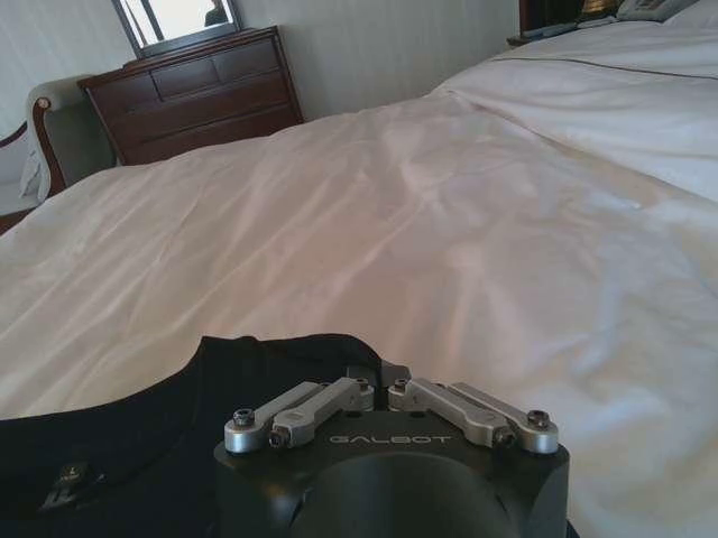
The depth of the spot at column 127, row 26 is 104.5 in.
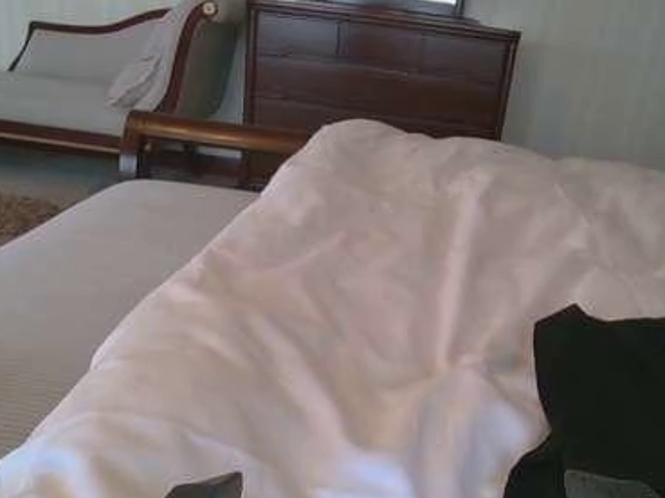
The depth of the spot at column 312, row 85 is 125.4 in.
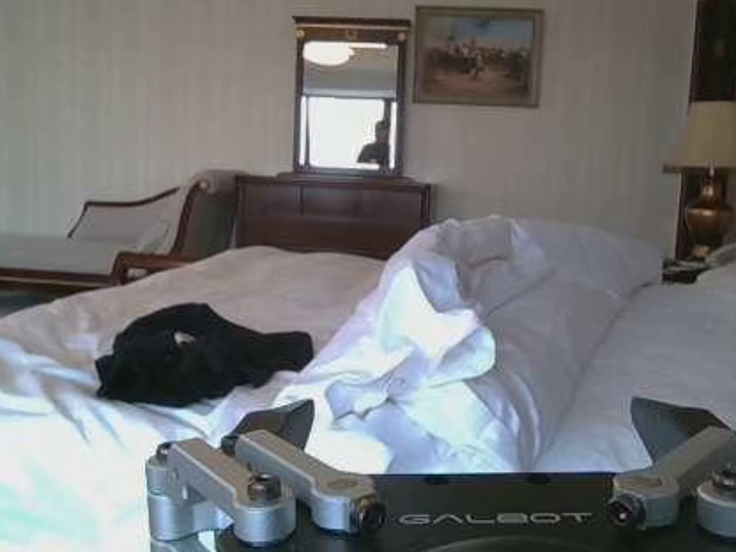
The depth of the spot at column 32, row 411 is 39.7 in.
